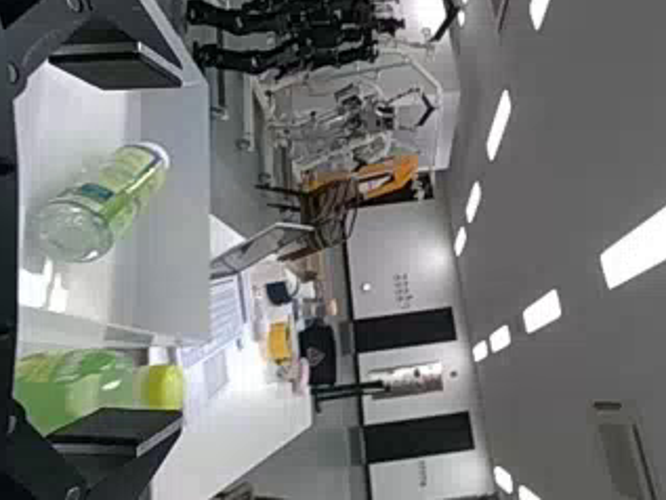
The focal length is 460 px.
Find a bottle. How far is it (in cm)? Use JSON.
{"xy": [85, 219], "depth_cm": 37.9}
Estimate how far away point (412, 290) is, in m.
6.770
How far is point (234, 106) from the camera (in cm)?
368.0
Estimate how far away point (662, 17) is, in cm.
238.8
